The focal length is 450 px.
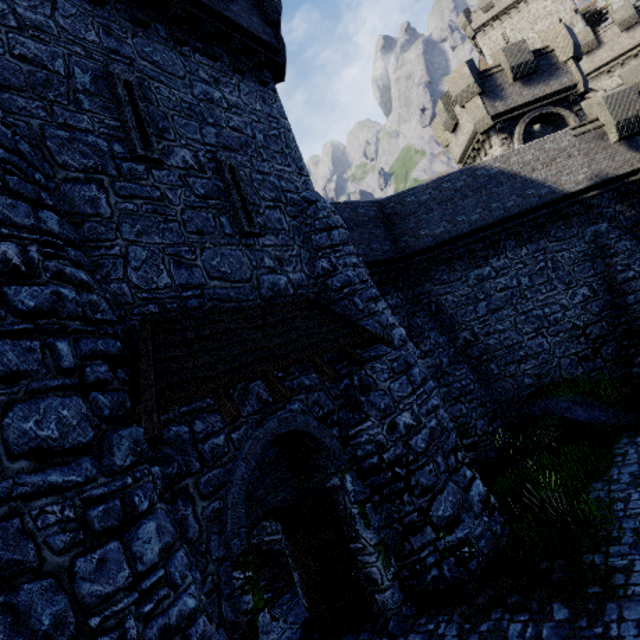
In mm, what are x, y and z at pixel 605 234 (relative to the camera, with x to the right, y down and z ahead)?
(11373, -3468, 17392)

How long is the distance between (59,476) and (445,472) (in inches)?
336

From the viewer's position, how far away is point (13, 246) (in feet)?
16.8

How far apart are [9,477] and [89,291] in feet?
8.59

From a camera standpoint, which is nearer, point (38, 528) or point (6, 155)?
point (38, 528)

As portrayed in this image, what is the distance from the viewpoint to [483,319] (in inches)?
701

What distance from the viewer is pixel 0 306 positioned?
16.0 feet

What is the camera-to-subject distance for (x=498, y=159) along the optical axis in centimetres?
1760

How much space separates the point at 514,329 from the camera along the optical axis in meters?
17.7

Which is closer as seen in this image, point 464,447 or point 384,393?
point 384,393

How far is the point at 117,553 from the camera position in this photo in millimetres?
4730

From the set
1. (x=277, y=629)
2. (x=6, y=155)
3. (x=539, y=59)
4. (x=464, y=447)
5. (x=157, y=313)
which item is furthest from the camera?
(x=539, y=59)

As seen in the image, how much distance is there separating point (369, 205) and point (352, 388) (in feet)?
31.1

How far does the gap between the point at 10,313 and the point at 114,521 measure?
2.47 metres

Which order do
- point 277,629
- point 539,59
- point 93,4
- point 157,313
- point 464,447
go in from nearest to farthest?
1. point 157,313
2. point 93,4
3. point 277,629
4. point 464,447
5. point 539,59

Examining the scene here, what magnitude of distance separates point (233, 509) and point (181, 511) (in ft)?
2.77

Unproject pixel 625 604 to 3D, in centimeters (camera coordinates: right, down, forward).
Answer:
(466, 428, 727)

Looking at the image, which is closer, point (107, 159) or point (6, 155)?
point (6, 155)

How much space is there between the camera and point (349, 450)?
9.85 m

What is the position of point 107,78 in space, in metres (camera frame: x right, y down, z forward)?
(-3.93, -4.49, 7.83)

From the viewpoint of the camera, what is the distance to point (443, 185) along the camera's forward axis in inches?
699

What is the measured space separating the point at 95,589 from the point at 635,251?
19551mm

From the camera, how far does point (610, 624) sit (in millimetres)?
7077
